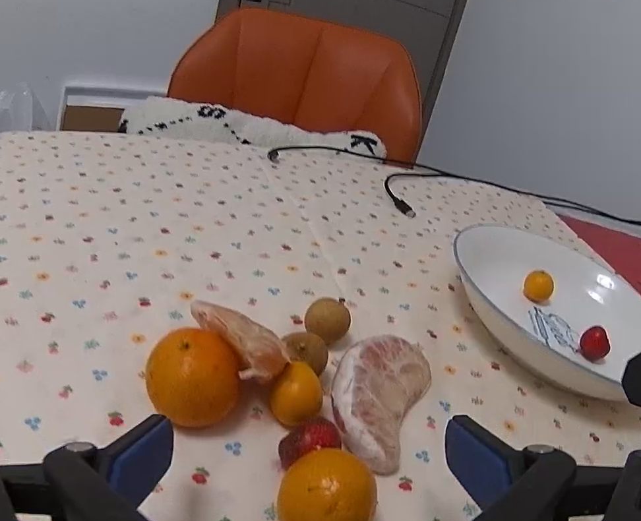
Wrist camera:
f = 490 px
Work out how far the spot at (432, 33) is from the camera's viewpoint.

Its depth is about 168.6 centimeters.

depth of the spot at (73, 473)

About 7.9 centimeters from the camera.

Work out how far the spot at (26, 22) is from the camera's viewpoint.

It's roughly 129.5 centimeters from the lens.

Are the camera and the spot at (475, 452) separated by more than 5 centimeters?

yes

